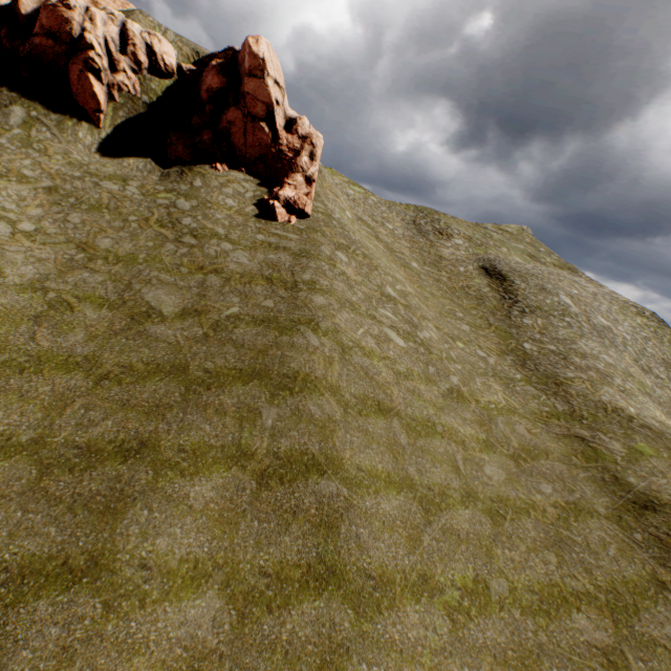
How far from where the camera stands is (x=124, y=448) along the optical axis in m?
10.3

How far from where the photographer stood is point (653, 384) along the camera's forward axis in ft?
98.0

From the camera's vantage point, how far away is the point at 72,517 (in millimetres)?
8828

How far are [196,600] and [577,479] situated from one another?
1697 cm

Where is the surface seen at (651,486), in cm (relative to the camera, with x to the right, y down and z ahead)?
(1504, 721, 1596)

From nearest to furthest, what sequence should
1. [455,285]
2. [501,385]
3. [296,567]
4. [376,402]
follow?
[296,567]
[376,402]
[501,385]
[455,285]

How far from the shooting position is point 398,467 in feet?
42.6

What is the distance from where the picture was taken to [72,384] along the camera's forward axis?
11.5m

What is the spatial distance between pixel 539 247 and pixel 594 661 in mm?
61745

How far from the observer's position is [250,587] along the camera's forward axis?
8766 mm

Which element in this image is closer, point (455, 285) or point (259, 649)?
point (259, 649)

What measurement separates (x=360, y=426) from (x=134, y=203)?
57.5 feet

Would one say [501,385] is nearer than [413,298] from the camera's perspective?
Yes

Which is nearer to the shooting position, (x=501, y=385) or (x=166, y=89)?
(x=501, y=385)

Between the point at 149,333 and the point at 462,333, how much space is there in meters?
20.4

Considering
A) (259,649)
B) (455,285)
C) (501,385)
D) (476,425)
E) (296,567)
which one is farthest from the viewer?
(455,285)

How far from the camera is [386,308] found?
20672 mm

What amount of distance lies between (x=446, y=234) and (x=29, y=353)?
42380mm

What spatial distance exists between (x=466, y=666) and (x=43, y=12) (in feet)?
117

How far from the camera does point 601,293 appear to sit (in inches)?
1751

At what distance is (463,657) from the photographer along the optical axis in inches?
358

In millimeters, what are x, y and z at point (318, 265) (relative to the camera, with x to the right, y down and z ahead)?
(-1006, -4056, 19516)

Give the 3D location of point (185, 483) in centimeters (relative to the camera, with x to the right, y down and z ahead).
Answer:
(-448, 442, 1000)
